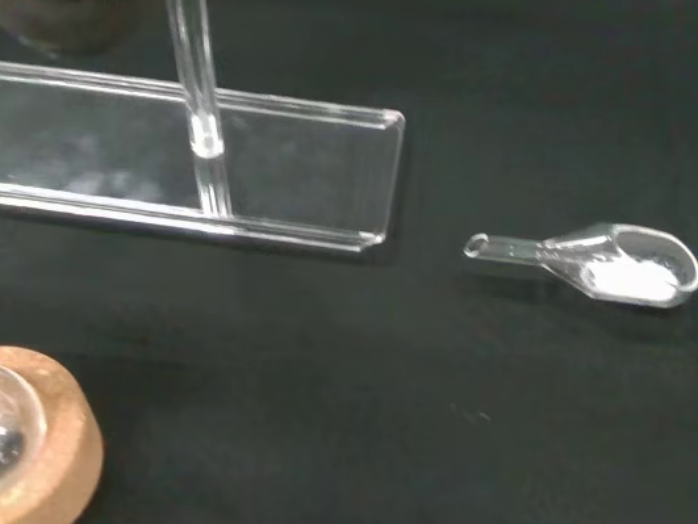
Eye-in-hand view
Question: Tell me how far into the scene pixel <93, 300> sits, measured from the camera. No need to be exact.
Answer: Its depth is about 37 centimeters.

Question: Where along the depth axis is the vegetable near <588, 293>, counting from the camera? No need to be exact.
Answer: I'd need a view that shows the vegetable, and this one doesn't.

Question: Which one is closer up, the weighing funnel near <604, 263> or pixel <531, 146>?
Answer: It looks like the weighing funnel near <604, 263> is nearer.

